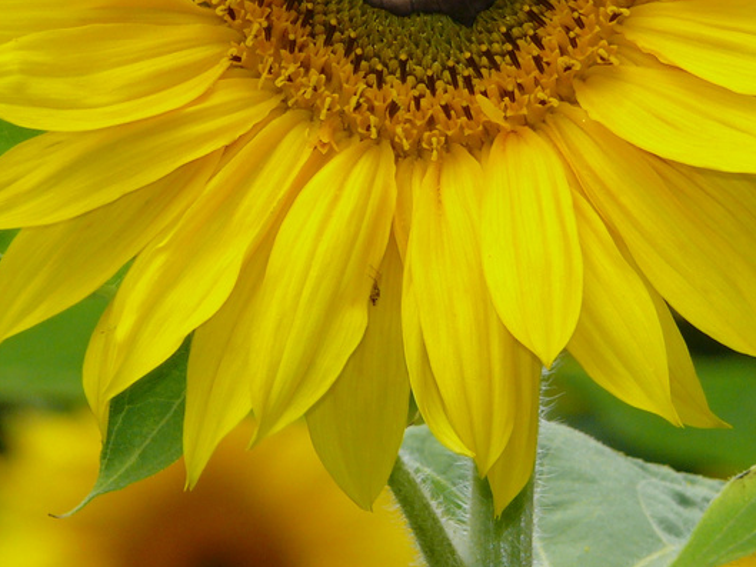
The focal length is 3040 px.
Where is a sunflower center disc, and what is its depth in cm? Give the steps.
Pixel: (420, 49)
Opposite edges: (236, 46), (615, 39)
Apparent size = √((615 − 236)² + (46 − 39)²) = 379 px
True size ≈ 4.4 cm
Distance from the camera = focal length × true size ÷ apparent size = 3040 × 4.4 ÷ 379 = 35.3 cm
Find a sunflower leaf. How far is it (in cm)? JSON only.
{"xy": [703, 520], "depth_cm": 31.5}
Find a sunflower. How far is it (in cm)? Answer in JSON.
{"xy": [357, 103], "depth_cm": 35.0}
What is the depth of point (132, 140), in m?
0.331
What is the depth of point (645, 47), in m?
0.342
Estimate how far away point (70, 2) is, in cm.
33.9
